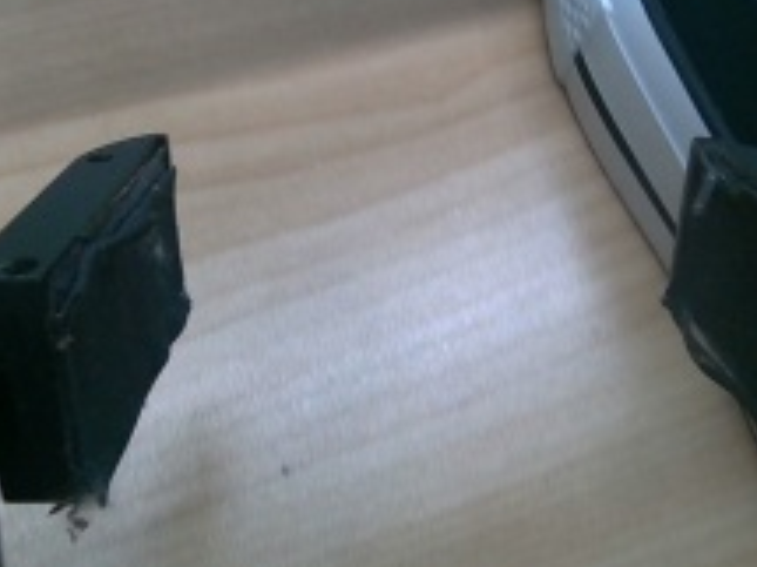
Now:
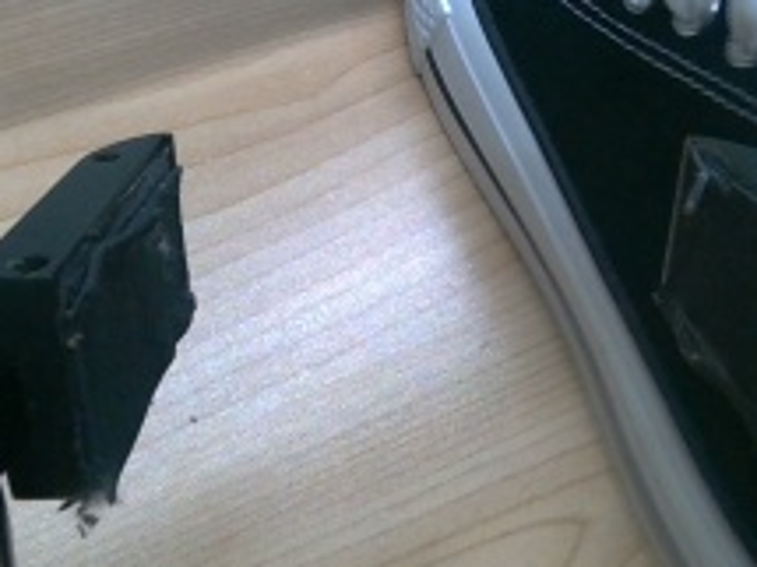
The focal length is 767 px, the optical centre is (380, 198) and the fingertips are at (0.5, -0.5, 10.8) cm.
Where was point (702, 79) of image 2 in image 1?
out of view
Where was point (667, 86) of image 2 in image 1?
out of view
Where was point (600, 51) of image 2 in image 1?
out of view
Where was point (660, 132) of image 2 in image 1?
out of view
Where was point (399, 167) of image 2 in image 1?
[537, 186]
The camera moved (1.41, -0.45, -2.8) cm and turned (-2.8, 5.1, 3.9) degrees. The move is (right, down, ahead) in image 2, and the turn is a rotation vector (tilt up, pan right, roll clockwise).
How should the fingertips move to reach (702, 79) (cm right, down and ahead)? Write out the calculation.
In image 1: out of view, so can't triangulate
Estimated depth: about 15.6 cm
Right of the camera = (x - centre x) * depth / focal length = (702 - 380) * 15.6 / 767 = 6.5 cm
Down from the camera = (y - centre y) * depth / focal length = (79 - 198) * 15.6 / 767 = -2.4 cm
Offset = (right, down, depth) - fingertips = (6.5, -2.4, 15.6) - (0.5, -0.5, 10.8) = (6.0, -1.9, 4.8) cm
If I closed now, would that point be between the fingertips? no
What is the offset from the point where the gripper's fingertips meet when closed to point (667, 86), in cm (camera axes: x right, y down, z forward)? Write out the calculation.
In image 1: out of view, so can't triangulate
Estimated depth: about 16.1 cm
Right of the camera = (x - centre x) * depth / focal length = (667 - 380) * 16.1 / 767 = 6.0 cm
Down from the camera = (y - centre y) * depth / focal length = (86 - 198) * 16.1 / 767 = -2.4 cm
Offset = (right, down, depth) - fingertips = (6.0, -2.4, 16.1) - (0.5, -0.5, 10.8) = (5.5, -1.9, 5.3) cm
If I closed now, would that point be between the fingertips? no
